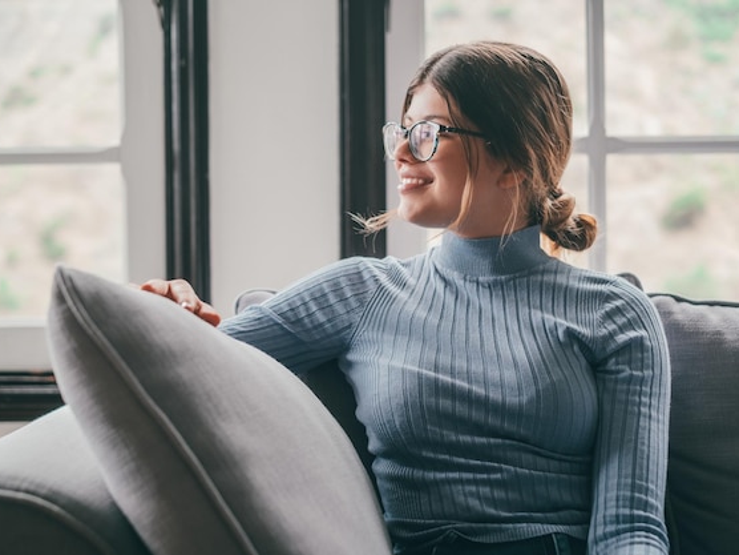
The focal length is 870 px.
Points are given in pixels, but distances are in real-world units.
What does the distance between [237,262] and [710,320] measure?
1005 mm

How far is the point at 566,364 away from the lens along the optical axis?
1218 mm

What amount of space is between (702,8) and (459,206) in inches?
45.1

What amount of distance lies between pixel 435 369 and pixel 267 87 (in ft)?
3.11

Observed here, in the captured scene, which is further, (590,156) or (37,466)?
(590,156)

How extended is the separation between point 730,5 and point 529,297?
1.20 m

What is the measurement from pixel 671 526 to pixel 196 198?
1162 millimetres

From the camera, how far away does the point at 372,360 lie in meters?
1.28

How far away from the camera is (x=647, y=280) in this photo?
216 cm

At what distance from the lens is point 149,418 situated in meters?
0.77

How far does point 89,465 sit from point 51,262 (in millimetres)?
1391

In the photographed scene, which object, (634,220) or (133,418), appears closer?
(133,418)

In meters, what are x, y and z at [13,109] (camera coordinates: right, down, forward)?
(-0.84, -0.40, 2.06)

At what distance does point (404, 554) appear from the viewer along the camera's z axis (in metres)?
1.17

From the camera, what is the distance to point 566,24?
205cm

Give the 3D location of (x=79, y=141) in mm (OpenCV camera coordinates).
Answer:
(-689, -322, 2061)

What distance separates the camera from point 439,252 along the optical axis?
1.40m

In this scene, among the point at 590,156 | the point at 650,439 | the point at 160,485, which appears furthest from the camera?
the point at 590,156

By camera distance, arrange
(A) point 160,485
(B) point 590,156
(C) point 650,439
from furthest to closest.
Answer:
(B) point 590,156, (C) point 650,439, (A) point 160,485

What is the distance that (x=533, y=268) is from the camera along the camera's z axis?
134 cm

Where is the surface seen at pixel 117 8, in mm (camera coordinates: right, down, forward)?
(-570, -607, 1964)

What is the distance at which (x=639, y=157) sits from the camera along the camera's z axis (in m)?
2.07

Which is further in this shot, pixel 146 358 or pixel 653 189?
pixel 653 189
